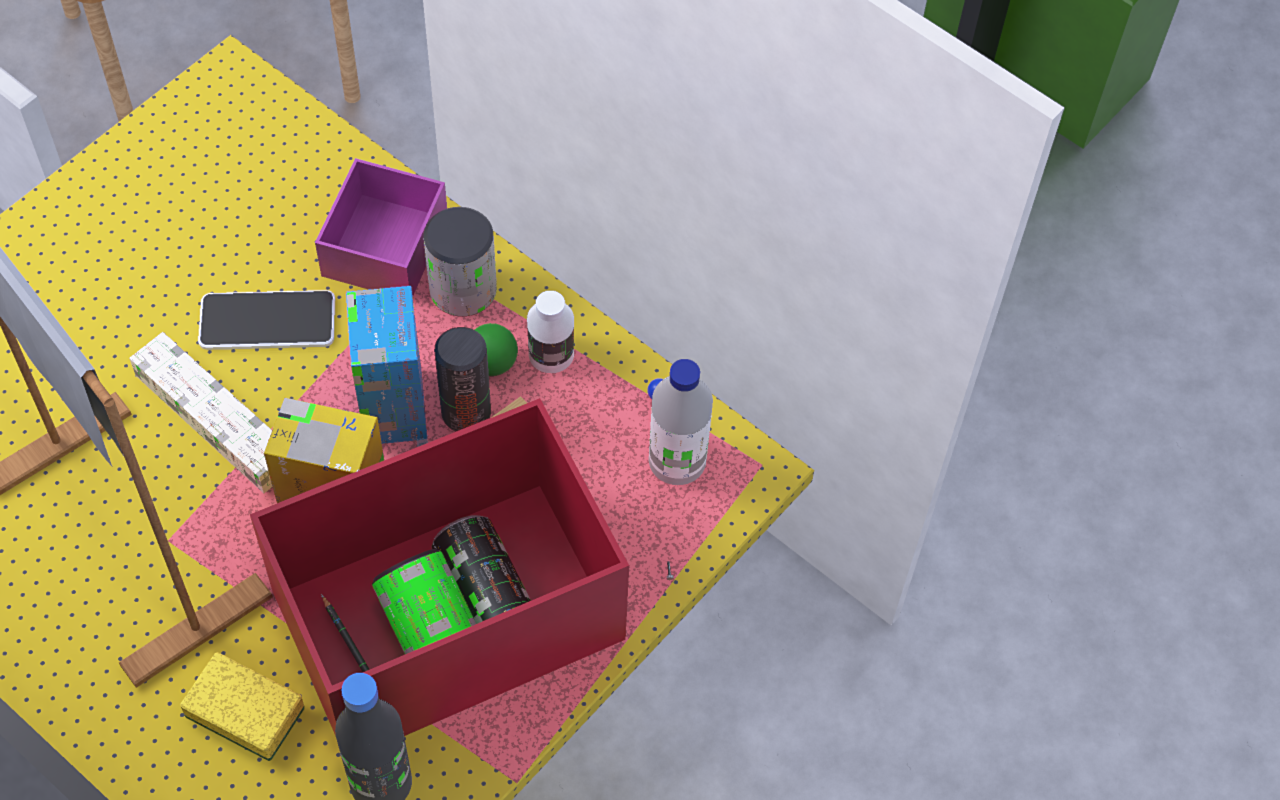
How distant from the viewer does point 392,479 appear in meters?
1.990

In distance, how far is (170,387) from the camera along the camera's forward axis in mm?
2153

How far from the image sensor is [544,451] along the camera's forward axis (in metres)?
2.053

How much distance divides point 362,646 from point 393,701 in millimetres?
138

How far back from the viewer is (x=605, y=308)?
301.9 cm

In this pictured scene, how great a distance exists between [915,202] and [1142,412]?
1130 mm

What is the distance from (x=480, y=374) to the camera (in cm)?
208.8

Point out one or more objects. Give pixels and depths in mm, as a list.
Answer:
- pen (345, 635): 2026 mm
- box (205, 407): 2142 mm

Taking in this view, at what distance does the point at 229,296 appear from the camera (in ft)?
7.376

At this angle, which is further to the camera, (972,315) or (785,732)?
(785,732)

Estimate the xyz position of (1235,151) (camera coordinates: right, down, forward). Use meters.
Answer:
(1.030, -0.430, 3.553)

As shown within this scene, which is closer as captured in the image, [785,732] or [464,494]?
[464,494]

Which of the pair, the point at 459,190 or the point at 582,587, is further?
the point at 459,190

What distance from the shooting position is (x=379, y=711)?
1.814 meters

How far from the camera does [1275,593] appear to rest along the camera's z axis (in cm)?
312.4

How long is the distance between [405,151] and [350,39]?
212mm

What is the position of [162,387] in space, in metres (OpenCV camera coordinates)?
(-0.500, -0.013, 2.153)

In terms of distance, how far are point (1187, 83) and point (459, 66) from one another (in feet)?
4.795
